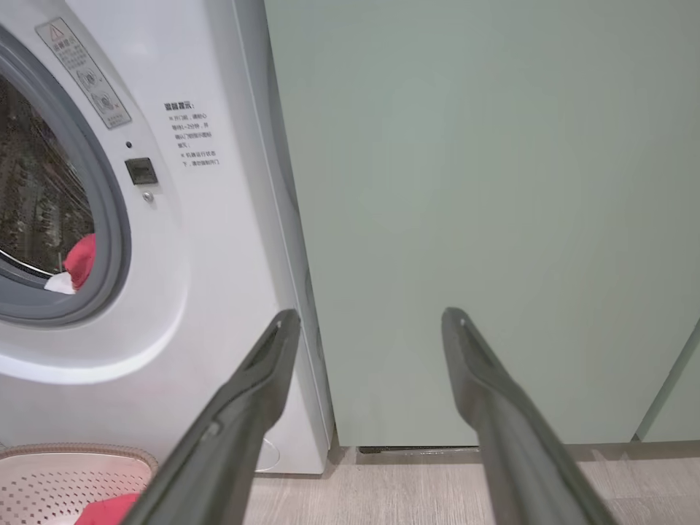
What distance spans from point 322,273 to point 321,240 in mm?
37

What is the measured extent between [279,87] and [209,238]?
14.4 centimetres

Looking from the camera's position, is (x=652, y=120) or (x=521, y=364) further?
(x=521, y=364)

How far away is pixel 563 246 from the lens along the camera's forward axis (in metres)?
0.327

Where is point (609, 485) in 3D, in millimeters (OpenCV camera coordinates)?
(402, 345, 492)

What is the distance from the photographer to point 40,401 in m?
0.492

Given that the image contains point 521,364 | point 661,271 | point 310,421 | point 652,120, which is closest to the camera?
point 652,120

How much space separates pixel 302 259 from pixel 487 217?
18.3 cm

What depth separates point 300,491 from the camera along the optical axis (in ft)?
1.778

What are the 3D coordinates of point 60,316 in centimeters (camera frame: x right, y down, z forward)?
(-34.7, 6.5, 43.2)

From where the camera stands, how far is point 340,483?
0.546 meters

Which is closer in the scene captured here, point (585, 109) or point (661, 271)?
point (585, 109)

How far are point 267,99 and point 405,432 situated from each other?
0.434 m

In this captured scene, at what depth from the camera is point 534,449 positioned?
2.39 inches

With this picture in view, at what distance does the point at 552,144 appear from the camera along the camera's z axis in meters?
0.286

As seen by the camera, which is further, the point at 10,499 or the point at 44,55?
the point at 10,499

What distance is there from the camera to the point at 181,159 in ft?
0.991

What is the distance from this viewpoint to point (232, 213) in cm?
32.1

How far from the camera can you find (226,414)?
7.0 centimetres

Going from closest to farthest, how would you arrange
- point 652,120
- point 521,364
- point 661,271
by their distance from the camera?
1. point 652,120
2. point 661,271
3. point 521,364

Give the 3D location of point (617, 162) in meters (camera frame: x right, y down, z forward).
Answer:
(0.222, -0.084, 0.287)

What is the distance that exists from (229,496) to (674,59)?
37.3 centimetres

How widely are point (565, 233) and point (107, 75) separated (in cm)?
40.8
